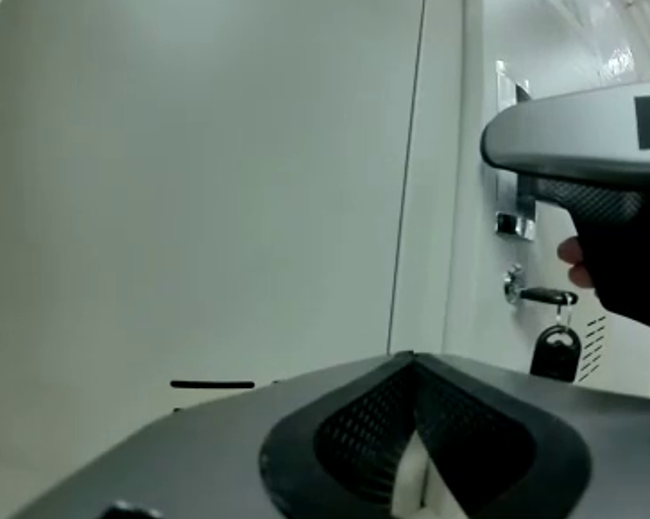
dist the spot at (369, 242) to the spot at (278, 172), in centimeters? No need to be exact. 4
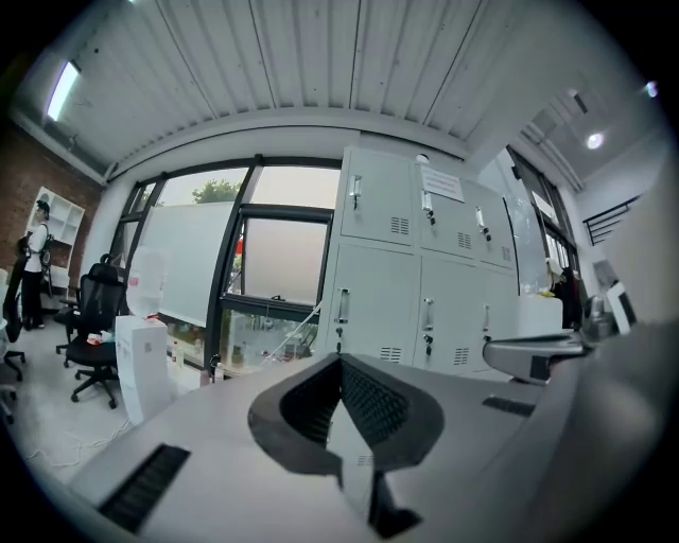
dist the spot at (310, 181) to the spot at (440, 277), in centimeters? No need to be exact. 150
